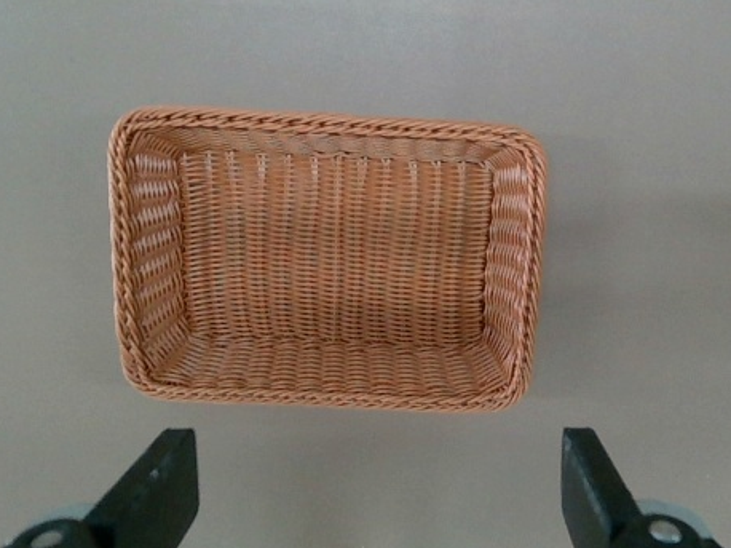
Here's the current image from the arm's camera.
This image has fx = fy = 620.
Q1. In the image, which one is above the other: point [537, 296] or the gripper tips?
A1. In the image, point [537, 296] is above the gripper tips.

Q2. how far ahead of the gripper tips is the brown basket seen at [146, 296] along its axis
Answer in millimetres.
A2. The along-axis distance from the fingertips to the brown basket seen at [146, 296] works out to 342 millimetres.

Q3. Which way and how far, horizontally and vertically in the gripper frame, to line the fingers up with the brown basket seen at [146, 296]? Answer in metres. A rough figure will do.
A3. The alignment correction needed for the brown basket seen at [146, 296] in the end effector's frame is 0.22 metres left and 0.04 metres down.

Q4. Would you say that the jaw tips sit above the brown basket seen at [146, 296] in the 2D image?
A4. No.

